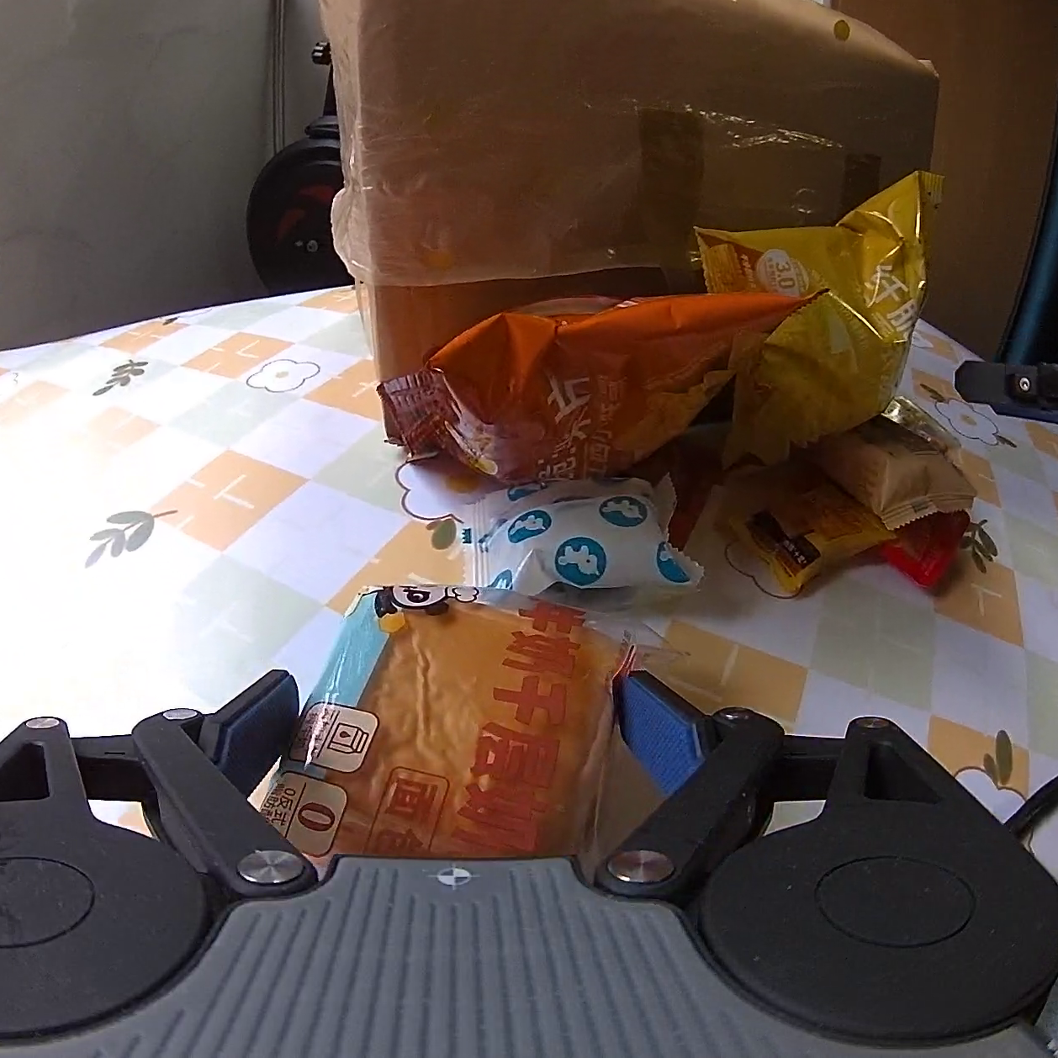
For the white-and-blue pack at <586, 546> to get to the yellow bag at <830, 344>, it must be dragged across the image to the right.
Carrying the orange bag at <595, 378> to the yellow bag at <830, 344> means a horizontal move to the right in the frame.
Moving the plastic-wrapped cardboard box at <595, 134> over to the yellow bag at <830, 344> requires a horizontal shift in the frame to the right.
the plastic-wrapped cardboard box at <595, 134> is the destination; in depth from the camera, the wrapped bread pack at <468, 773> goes farther
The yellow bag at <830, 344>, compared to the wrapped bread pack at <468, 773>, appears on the right side in the image.
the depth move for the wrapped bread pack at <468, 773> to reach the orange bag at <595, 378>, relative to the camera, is farther
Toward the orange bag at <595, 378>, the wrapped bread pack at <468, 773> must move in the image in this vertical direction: up.
